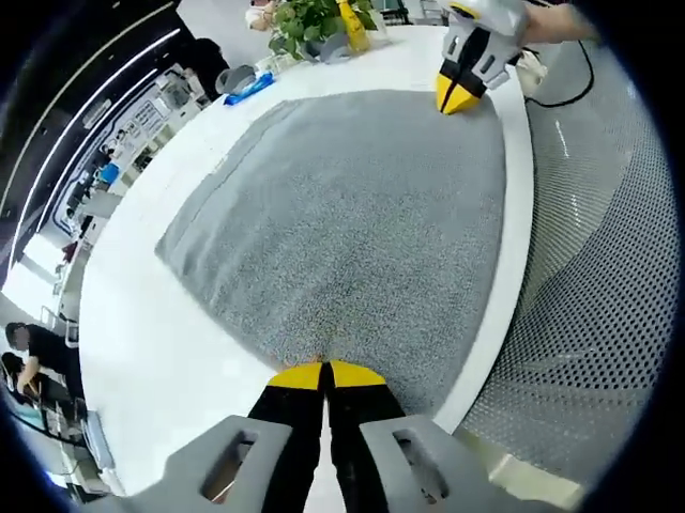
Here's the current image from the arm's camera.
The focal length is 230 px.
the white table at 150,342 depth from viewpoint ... 0.18 meters
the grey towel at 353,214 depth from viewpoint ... 0.16 meters
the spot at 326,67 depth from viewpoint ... 0.44 meters
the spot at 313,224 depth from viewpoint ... 0.17 meters
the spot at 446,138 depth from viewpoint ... 0.18 meters
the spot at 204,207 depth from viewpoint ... 0.25 meters
